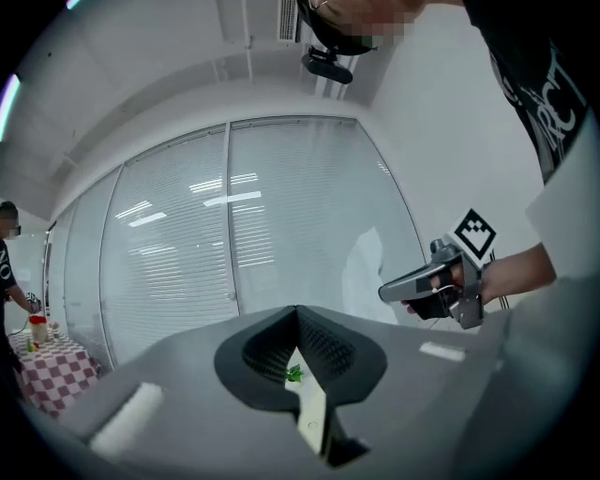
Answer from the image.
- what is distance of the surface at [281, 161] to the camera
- 79.0 cm
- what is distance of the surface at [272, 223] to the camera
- 68.3 cm
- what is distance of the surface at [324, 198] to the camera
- 74.3 cm
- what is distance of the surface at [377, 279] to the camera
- 65.0 cm
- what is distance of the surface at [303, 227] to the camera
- 69.0 cm
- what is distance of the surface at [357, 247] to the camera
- 68.4 cm
